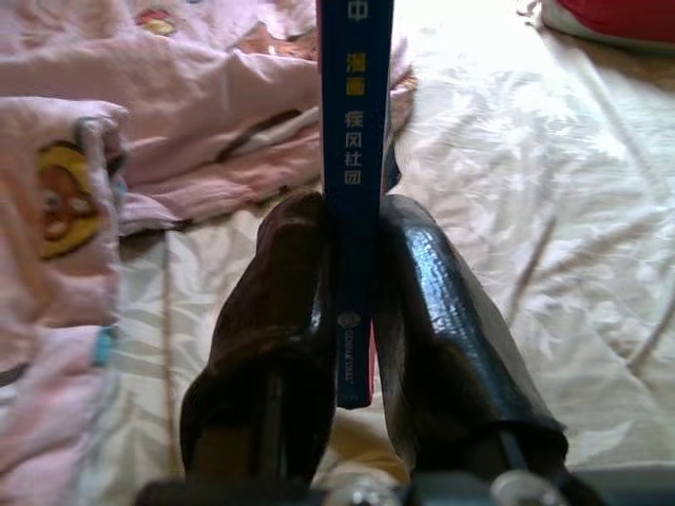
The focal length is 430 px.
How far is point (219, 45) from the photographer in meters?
0.562

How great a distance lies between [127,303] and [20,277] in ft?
0.209

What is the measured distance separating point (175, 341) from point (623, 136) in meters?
0.558

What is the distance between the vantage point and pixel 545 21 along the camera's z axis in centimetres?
73.9

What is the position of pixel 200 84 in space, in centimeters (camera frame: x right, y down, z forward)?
(-11.1, -13.7, 35.6)

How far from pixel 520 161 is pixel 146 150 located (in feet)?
1.238

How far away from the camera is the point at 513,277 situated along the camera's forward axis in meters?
0.348

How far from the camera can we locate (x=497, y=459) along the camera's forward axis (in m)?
0.062

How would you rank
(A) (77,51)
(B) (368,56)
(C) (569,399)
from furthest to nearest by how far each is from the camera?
(A) (77,51) > (C) (569,399) > (B) (368,56)

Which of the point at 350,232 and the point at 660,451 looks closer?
the point at 350,232

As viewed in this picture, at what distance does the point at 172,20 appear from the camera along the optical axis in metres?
0.601

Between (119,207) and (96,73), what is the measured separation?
119mm

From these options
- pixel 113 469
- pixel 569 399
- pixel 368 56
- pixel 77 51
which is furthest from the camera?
pixel 77 51

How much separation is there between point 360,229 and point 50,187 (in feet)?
0.870

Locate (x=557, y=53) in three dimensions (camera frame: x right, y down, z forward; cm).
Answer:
(36.1, -31.1, 67.2)

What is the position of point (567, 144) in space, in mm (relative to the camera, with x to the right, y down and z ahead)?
(278, -121, 495)

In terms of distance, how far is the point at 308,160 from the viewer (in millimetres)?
401

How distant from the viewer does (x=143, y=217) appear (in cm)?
32.8

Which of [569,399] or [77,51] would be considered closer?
[569,399]

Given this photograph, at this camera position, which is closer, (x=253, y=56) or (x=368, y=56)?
(x=368, y=56)

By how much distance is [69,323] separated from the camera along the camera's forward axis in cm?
25.8

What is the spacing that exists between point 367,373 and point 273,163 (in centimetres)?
30.8

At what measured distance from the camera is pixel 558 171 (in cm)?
45.7
